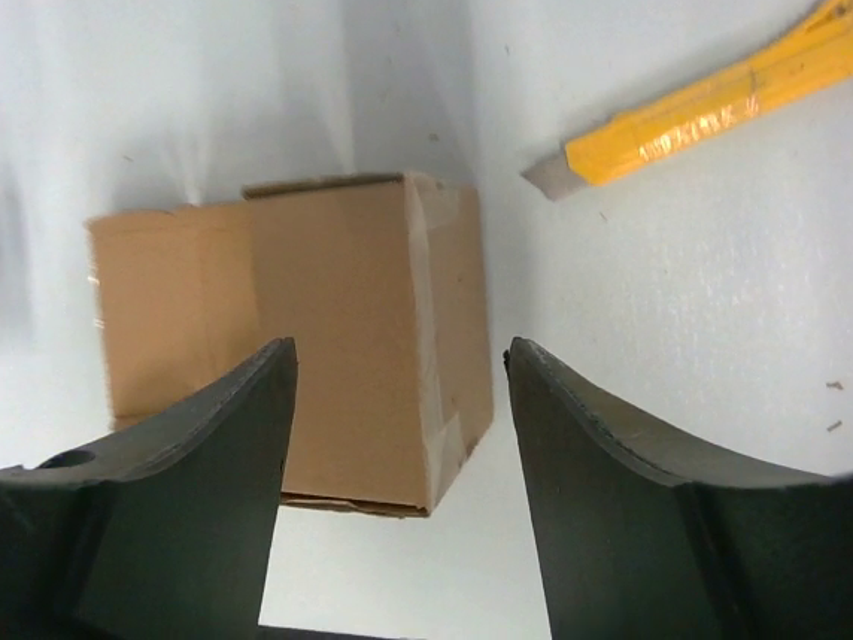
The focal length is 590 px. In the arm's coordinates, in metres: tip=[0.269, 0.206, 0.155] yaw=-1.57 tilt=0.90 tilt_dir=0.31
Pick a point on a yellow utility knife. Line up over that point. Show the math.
Yellow utility knife: pixel (832, 46)
Spot straight below the gripper: (509, 309)
Gap right in the picture ≈ 0.123 m
Gap up in the picture ≈ 0.101 m
Picture right, in the arm's axes = (cos(yaw), sin(yaw)) = (cos(-1.57), sin(-1.57)) = (0.001, -1.000)
Picture up, in the arm's axes = (-sin(yaw), cos(yaw)) = (1.000, 0.001)
Move = gap right · picture right + gap up · picture up = 0.123 · (0.001, -1.000) + 0.101 · (1.000, 0.001) = (0.101, -0.123) m
Goal = tip + move = (0.269, 0.206) + (0.101, -0.123) = (0.370, 0.083) m
Length of the move = √(0.101² + (-0.123)²) = 0.159 m
Lined up before the move (within 0.02 m)? 0.159 ≥ 0.02, so no
